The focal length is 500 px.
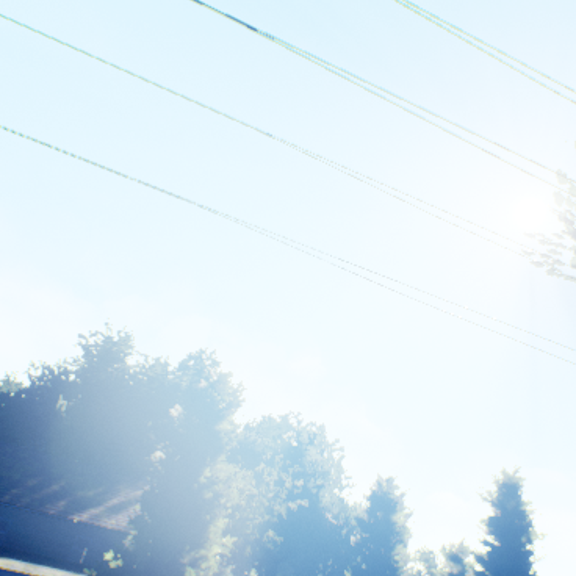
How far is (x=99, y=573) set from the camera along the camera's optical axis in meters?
23.1

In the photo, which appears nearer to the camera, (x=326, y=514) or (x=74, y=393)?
(x=74, y=393)

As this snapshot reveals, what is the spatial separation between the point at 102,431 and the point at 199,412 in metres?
21.3

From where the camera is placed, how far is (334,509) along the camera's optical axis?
66068 mm

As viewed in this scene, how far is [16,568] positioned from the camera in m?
27.2

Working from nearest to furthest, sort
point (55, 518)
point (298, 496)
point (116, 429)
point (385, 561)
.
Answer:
1. point (55, 518)
2. point (385, 561)
3. point (116, 429)
4. point (298, 496)

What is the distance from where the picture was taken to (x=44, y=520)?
3284cm

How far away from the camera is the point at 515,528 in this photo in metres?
56.4

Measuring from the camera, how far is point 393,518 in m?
39.0

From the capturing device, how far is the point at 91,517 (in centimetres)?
3372

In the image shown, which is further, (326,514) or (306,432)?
(306,432)

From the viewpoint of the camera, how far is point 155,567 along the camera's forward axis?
2350cm

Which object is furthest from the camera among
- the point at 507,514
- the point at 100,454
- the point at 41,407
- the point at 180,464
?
the point at 507,514

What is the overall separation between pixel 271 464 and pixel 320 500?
28.6 ft

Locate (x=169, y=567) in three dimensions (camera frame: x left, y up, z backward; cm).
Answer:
(576, -1388, -2397)

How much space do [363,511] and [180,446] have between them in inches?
786

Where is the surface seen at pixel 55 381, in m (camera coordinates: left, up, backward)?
(25.62, -10.79, -57.43)

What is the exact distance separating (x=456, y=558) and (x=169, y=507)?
54.7 metres

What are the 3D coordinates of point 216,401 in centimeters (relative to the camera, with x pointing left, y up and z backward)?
(404, -678, -2913)

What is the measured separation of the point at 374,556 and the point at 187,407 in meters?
20.1

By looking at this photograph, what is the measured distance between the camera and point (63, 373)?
57.4m

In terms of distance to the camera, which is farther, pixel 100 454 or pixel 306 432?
pixel 306 432

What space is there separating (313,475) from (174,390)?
2669 cm
